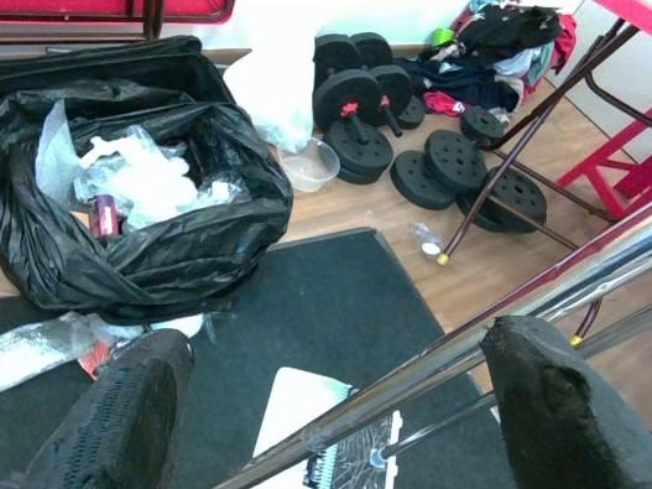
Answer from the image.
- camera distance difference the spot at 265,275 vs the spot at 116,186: 21.8 centimetres
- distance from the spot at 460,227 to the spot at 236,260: 67.7 centimetres
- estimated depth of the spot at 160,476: 7.9 centimetres
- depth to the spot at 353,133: 144.3 centimetres
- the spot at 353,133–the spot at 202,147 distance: 54.1 centimetres
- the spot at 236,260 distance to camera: 95.3 centimetres
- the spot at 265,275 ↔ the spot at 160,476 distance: 103.9 centimetres
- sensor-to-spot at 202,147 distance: 103.3 centimetres
